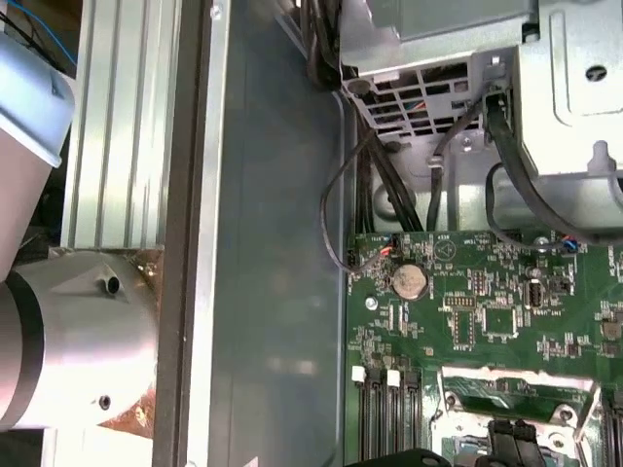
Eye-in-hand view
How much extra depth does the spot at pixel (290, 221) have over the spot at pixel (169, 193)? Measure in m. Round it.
0.05 m
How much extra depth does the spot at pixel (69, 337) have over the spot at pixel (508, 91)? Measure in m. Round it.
0.10 m
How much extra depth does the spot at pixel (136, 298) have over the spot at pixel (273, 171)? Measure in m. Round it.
0.14 m
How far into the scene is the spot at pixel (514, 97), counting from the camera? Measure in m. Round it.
0.15 m
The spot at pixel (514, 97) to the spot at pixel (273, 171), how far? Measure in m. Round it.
0.10 m
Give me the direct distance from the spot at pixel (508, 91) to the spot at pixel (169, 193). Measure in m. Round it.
0.13 m
